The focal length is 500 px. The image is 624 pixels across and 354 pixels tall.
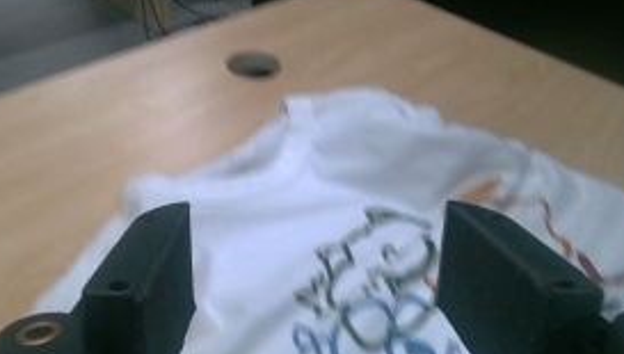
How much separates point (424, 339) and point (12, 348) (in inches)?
9.15

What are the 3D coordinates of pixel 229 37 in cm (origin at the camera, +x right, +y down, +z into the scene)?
(-8.0, -13.4, 48.1)

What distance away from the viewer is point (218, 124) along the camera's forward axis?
37.8cm

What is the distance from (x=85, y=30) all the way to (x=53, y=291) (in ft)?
5.067

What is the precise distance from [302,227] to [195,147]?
105 millimetres

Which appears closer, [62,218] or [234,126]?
[62,218]

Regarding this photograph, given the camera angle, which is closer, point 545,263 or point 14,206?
point 545,263

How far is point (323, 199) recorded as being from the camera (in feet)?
1.088

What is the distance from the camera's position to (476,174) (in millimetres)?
333

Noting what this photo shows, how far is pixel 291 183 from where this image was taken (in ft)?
1.101

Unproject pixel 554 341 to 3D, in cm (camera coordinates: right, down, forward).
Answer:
(3.5, 2.4, 7.4)

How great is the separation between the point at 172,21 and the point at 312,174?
1421 millimetres

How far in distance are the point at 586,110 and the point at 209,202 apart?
346 millimetres

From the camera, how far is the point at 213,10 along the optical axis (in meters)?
1.691

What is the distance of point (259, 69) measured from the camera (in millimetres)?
445

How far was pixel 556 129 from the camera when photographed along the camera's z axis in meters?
0.430

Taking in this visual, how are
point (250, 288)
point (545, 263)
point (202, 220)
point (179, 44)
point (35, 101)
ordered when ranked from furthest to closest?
point (179, 44)
point (35, 101)
point (202, 220)
point (250, 288)
point (545, 263)

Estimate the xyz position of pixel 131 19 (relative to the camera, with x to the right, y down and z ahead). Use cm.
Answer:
(-61.0, -53.1, 165.5)

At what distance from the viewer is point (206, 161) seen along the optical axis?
345 mm

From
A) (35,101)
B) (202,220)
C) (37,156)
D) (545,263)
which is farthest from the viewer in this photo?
(35,101)

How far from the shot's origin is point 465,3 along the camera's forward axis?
104.5 centimetres

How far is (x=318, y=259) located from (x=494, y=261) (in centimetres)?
21.1
